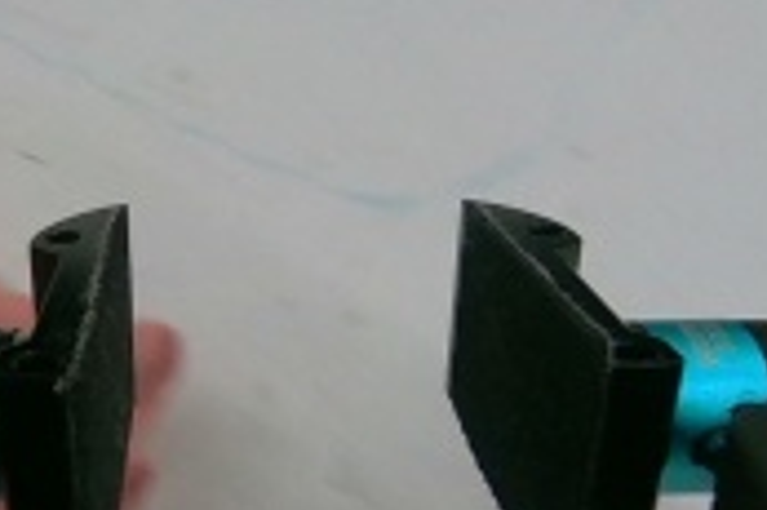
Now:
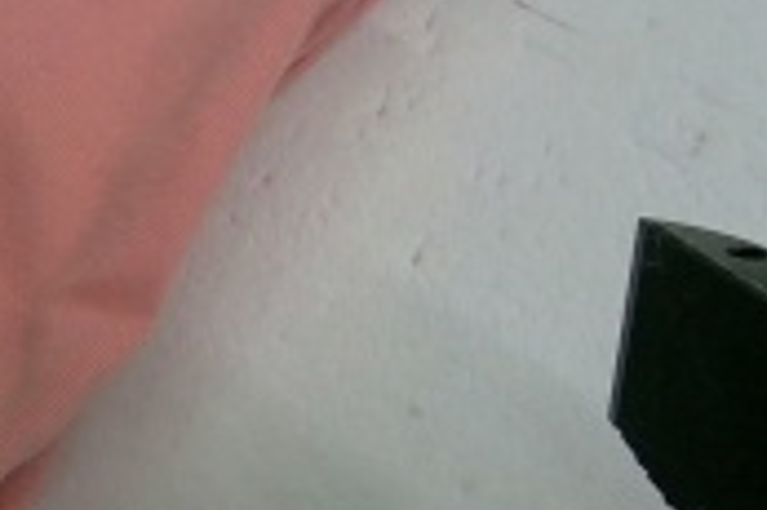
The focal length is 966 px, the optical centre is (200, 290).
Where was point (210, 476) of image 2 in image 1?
out of view
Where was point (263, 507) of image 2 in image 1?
out of view
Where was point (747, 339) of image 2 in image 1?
on the gripper
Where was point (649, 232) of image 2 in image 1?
on the gripper
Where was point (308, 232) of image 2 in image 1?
out of view
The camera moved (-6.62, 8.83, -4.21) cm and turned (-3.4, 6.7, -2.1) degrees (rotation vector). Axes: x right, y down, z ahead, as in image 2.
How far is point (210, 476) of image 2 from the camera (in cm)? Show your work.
Match in image 1: out of view, so can't triangulate
Depth by eye ≈ 13.7 cm
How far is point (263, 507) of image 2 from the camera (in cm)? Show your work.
Match in image 1: out of view, so can't triangulate
Depth by eye ≈ 13.4 cm
